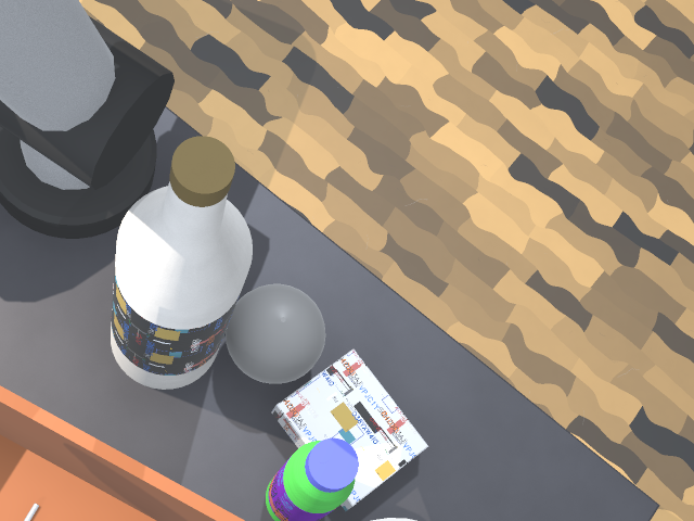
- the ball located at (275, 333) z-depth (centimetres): 80
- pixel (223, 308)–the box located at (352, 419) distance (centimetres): 18
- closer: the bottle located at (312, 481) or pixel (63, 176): bottle located at (312, 481)
